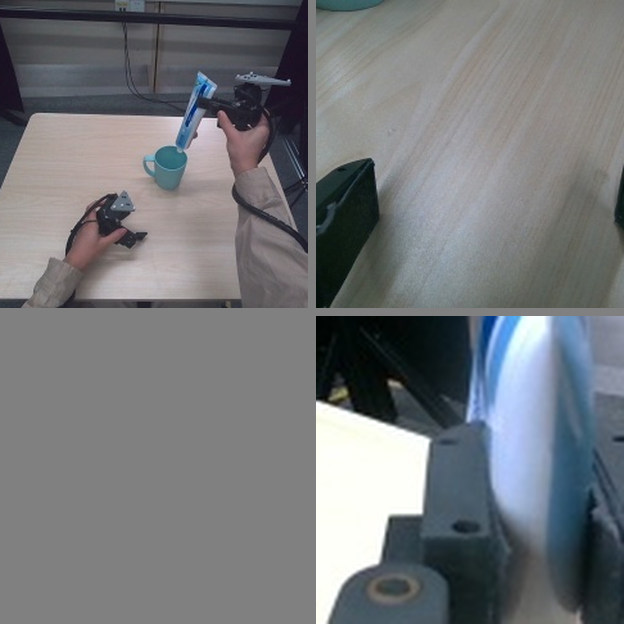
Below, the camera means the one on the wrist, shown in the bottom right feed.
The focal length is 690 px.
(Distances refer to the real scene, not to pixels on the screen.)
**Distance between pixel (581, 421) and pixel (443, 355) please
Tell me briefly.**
Close to 1.606 meters.

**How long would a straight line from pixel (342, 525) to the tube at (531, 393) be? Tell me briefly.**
Roughly 0.478 meters.

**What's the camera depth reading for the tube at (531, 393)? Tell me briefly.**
0.082 meters.

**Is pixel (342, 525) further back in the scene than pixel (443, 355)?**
No

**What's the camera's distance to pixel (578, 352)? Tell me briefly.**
About 0.082 meters from the camera.

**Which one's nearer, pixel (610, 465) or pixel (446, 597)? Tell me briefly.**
Pixel (446, 597) sits closer.

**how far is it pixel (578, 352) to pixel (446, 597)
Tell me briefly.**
Looks like 0.033 meters.

